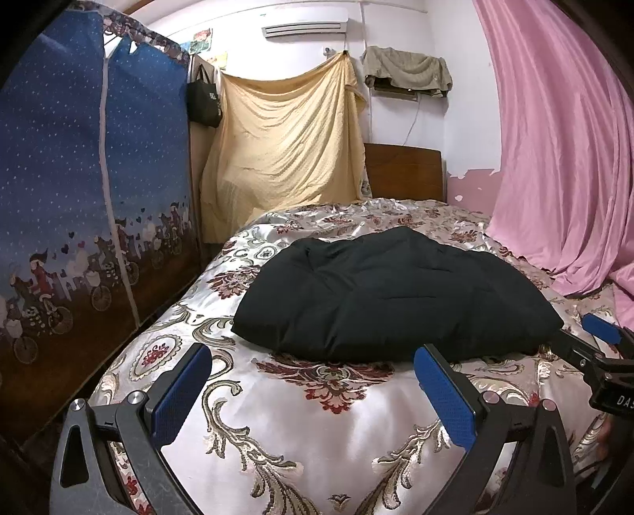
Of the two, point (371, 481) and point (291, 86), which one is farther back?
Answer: Point (291, 86)
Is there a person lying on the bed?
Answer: No, nobody is there
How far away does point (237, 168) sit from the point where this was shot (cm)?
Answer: 141.4 cm
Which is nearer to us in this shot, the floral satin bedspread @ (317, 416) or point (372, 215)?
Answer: The floral satin bedspread @ (317, 416)
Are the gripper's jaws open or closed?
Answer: Open
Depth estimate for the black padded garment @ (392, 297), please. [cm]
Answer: 29.4 cm
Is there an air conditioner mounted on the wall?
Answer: Yes, up high
